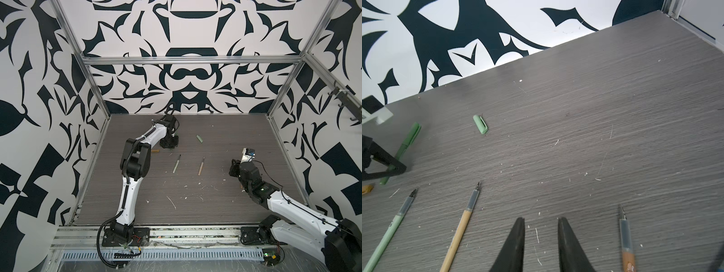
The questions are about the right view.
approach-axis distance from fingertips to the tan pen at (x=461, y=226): 8.8 centimetres
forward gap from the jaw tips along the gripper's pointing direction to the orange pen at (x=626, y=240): 4.1 centimetres
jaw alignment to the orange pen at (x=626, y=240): Right by 9.6 centimetres, down by 8.6 centimetres
